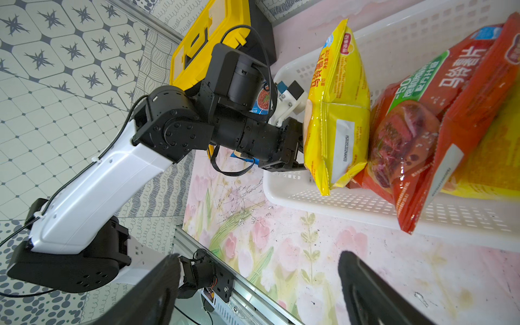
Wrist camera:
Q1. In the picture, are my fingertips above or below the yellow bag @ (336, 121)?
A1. below

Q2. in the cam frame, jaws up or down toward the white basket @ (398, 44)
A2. up

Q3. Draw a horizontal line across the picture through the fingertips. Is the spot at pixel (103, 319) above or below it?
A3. below

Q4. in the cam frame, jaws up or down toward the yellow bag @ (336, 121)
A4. up

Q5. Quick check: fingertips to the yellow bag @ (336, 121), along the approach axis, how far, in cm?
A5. approximately 12.3 centimetres

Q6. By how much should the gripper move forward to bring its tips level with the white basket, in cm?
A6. approximately 26.0 centimetres

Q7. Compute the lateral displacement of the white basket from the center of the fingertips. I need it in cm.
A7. 21.3 centimetres right

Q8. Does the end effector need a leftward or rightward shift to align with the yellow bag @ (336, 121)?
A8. right

